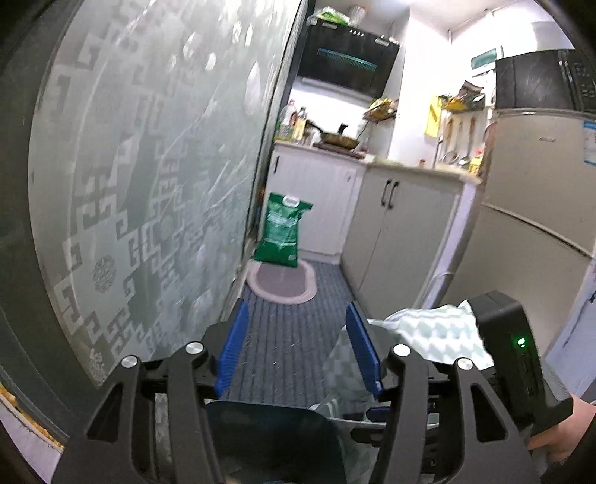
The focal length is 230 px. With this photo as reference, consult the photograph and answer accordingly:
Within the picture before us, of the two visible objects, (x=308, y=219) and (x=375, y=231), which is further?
(x=308, y=219)

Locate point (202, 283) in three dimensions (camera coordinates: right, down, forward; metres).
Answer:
(-0.182, 0.073, 0.419)

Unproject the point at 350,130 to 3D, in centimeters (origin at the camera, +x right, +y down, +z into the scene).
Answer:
(44.5, -94.9, 166.3)

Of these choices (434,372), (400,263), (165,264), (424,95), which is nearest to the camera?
(434,372)

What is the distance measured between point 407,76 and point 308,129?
0.825 meters

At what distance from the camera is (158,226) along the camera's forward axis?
0.204 metres

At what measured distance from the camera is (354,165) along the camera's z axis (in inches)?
52.29

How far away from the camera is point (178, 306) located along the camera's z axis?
11.76 inches

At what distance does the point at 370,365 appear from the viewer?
0.075m

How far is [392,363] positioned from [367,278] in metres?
1.078

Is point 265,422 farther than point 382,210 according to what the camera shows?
No

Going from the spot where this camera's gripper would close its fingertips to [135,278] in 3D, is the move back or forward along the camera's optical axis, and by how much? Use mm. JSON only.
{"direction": "forward", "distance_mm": 40}

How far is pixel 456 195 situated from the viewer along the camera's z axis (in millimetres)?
539

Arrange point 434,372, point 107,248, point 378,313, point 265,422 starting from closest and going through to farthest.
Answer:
point 434,372, point 107,248, point 265,422, point 378,313

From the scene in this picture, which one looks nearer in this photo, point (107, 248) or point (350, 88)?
point (107, 248)

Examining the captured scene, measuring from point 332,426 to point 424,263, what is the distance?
579 millimetres

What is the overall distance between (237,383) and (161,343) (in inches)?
17.86

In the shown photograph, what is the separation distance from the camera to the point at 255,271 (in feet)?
4.032

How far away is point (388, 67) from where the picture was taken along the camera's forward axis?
1.268 m

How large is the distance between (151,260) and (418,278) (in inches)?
29.17

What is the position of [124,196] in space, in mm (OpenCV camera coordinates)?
(-130, -38, 135)

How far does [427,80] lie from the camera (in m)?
1.084

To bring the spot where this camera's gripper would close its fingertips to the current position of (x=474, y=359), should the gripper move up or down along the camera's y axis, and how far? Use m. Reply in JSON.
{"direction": "down", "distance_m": 0.137}

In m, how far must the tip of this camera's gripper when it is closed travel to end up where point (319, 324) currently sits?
0.876

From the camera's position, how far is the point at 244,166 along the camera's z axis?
2.076 feet

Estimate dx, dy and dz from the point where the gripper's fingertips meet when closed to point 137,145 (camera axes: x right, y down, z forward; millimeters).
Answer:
(-122, -113, 3)

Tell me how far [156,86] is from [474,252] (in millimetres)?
747
